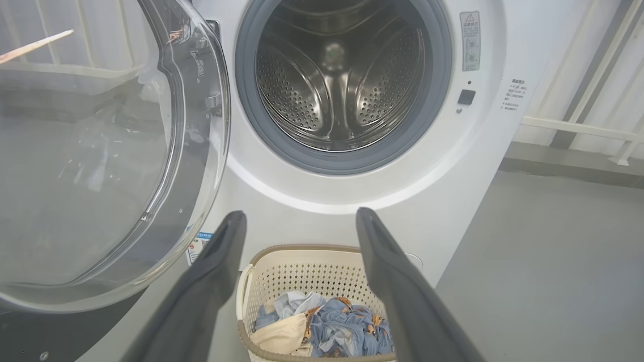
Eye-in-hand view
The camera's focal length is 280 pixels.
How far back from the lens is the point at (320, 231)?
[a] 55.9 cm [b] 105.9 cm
[a]

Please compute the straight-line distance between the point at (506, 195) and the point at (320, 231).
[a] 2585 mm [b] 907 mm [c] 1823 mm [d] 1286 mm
[b]

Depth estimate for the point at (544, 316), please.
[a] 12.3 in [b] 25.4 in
[b]

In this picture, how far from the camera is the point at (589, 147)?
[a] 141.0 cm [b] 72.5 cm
[a]

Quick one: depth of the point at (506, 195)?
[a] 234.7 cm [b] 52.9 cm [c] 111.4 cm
[c]

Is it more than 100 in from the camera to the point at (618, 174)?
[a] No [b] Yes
[a]

